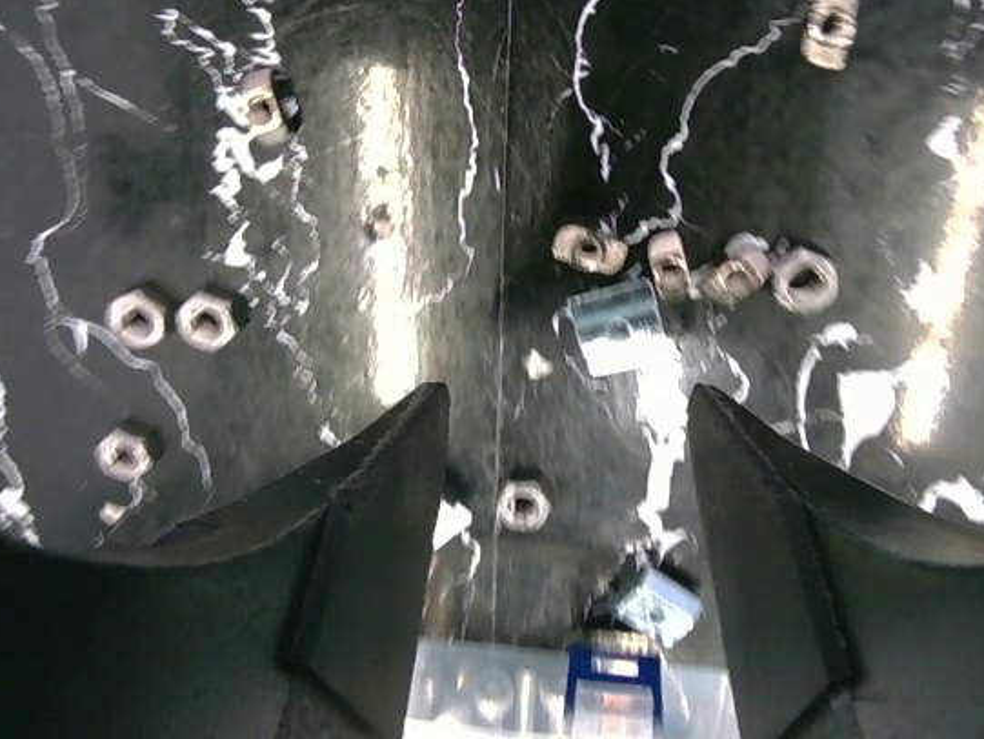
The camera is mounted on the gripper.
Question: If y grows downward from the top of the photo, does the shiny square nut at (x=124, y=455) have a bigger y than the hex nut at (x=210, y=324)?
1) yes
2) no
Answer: 1

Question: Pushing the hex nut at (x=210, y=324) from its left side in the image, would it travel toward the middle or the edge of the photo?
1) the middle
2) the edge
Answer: 1

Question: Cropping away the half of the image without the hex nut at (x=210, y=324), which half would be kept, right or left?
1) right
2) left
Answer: 2

